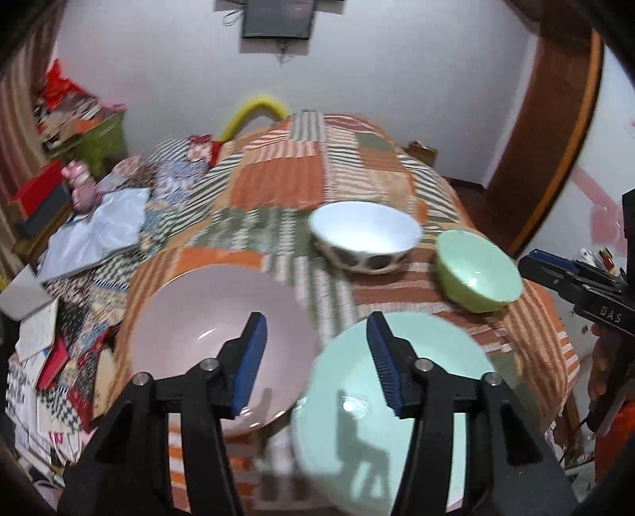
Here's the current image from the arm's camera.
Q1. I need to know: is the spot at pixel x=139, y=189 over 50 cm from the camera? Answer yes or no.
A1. Yes.

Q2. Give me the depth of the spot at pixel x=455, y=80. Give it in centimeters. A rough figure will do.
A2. 125 cm.

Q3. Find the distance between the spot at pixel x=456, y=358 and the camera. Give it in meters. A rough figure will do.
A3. 0.20 m.

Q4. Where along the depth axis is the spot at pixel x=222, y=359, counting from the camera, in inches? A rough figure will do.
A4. 3 in.

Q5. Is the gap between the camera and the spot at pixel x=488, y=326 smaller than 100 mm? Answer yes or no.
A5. No.

